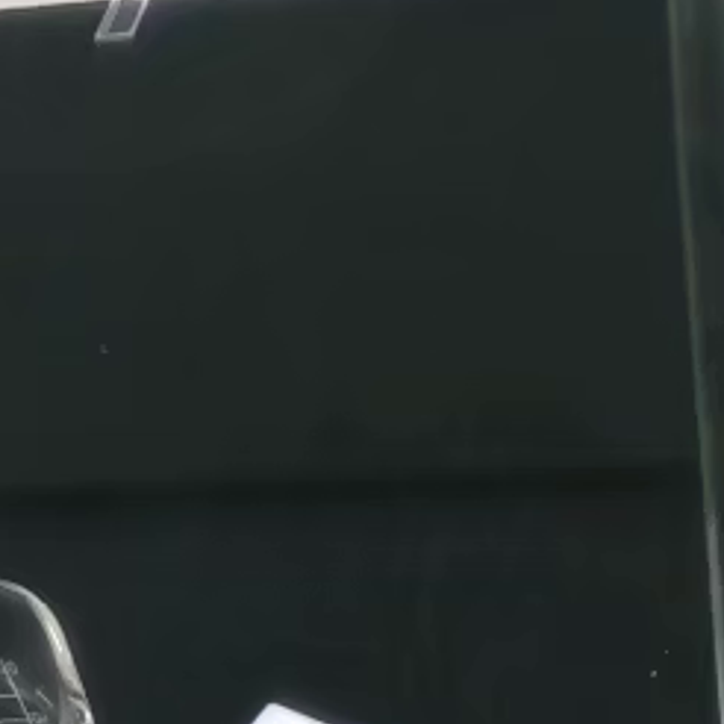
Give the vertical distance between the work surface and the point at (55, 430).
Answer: Its height is 0 cm.
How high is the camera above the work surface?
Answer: It's 36 cm up.
